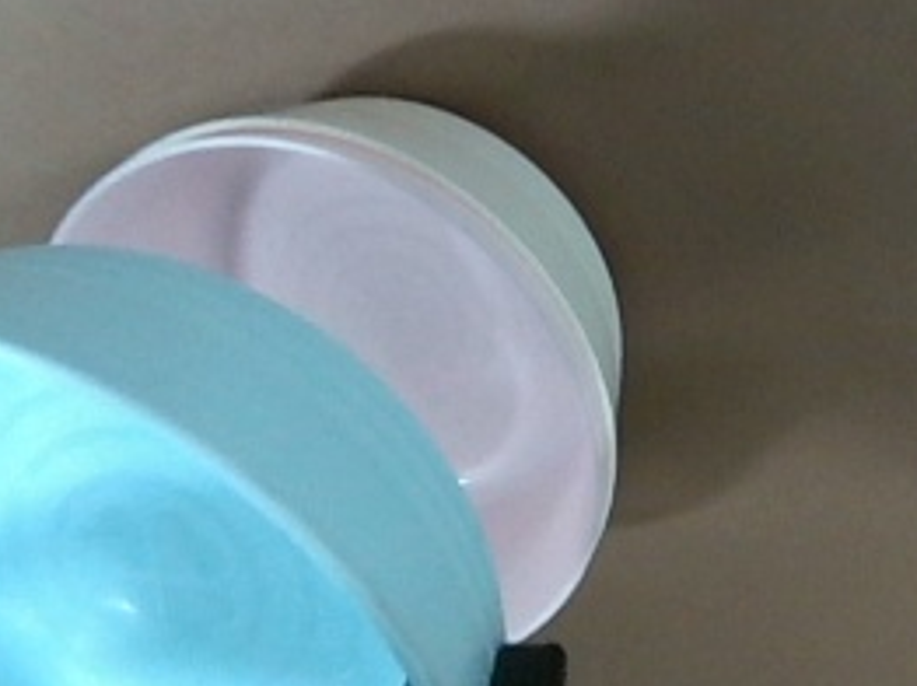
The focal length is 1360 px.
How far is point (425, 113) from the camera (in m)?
0.28
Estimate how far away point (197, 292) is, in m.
0.15
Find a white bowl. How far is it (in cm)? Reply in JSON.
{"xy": [519, 222], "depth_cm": 24.9}
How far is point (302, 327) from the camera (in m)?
0.16
